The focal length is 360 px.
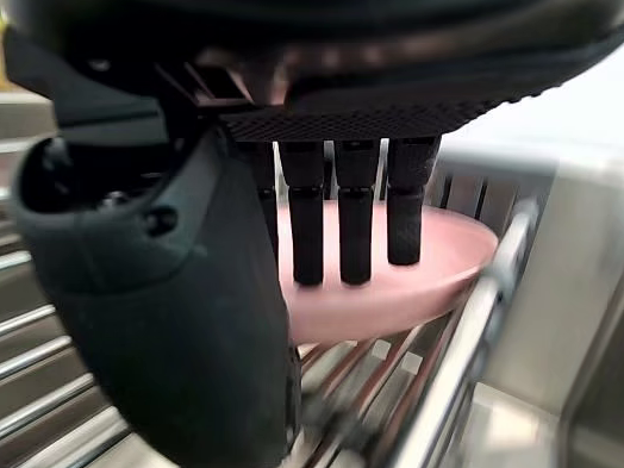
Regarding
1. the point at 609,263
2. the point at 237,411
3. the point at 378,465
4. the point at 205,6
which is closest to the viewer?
the point at 205,6

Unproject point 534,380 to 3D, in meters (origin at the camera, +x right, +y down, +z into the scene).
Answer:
(0.172, 0.114, 0.271)

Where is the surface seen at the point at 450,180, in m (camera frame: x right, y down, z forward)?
(0.105, -0.040, 0.268)

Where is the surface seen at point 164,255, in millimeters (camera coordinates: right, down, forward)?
(-20, 3, 49)

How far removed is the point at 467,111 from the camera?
2.61 inches

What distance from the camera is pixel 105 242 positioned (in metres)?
0.047

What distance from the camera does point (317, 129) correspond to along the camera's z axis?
7.9 centimetres

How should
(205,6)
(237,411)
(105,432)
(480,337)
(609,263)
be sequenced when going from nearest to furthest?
(205,6)
(237,411)
(480,337)
(105,432)
(609,263)

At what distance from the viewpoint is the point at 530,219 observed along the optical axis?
239mm

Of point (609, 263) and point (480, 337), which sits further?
point (609, 263)

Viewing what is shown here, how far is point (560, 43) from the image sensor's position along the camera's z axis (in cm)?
4.5

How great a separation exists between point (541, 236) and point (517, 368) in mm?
108

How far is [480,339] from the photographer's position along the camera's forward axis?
0.124 metres

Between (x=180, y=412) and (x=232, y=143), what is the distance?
0.046 m

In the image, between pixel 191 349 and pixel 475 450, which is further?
pixel 475 450

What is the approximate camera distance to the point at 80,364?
0.199m

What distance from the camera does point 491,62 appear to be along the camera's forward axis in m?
0.048

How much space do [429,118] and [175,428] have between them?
0.248 feet

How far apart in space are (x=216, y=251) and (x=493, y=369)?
0.304 m

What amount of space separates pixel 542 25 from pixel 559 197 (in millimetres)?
241

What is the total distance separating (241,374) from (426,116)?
6.1 cm

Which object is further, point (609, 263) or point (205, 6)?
point (609, 263)

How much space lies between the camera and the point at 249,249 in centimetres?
6.1
